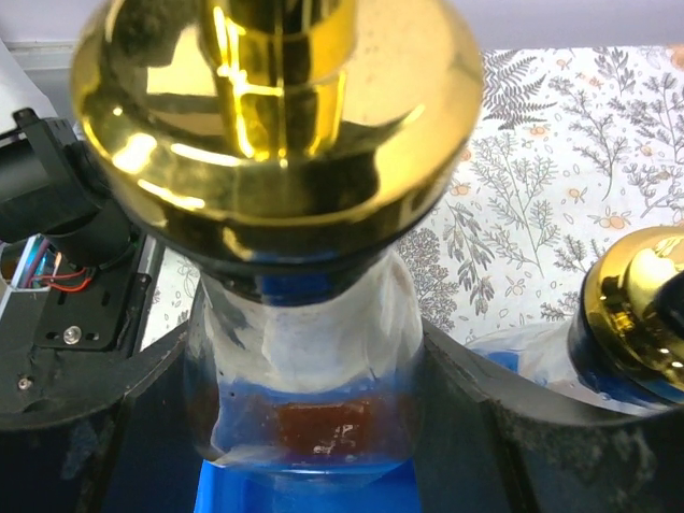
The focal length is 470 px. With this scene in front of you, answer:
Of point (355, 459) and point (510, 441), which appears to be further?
point (355, 459)

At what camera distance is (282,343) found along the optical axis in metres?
0.081

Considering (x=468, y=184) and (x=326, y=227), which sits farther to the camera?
(x=468, y=184)

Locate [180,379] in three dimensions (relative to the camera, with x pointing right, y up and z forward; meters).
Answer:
(-0.038, -0.029, 0.106)

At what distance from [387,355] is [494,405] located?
0.025 metres

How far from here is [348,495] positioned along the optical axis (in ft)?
1.005

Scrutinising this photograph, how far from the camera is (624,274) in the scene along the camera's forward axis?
0.306 ft

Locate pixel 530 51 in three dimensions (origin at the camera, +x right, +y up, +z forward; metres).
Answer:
(0.207, 0.227, 0.529)

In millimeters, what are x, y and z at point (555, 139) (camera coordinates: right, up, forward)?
(205, 113, 462)

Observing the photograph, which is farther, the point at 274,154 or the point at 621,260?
the point at 621,260

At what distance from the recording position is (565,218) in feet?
1.365

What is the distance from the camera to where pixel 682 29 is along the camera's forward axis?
0.556m

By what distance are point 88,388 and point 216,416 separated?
0.087ft

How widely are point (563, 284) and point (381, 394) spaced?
332mm

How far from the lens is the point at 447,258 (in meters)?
0.399

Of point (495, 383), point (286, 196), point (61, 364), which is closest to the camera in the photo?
point (286, 196)

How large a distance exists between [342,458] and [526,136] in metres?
0.437

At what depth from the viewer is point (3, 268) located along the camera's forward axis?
40.4cm

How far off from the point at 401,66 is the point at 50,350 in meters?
0.403

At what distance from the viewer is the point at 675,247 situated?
9.3 cm

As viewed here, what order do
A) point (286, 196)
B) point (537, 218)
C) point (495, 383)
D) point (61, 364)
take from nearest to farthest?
point (286, 196), point (495, 383), point (61, 364), point (537, 218)

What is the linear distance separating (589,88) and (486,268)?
0.815 ft

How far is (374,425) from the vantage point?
0.100 metres
